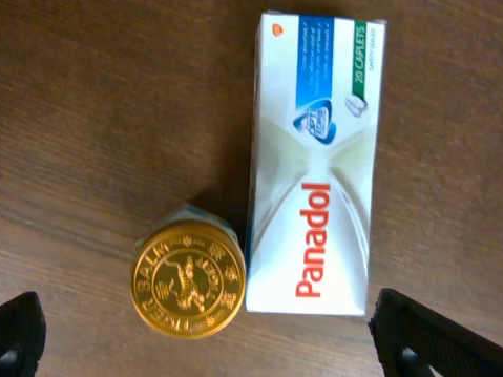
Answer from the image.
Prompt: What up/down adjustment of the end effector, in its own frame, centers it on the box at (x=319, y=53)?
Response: up by 0.061 meters

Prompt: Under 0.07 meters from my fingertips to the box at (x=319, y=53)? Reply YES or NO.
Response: NO

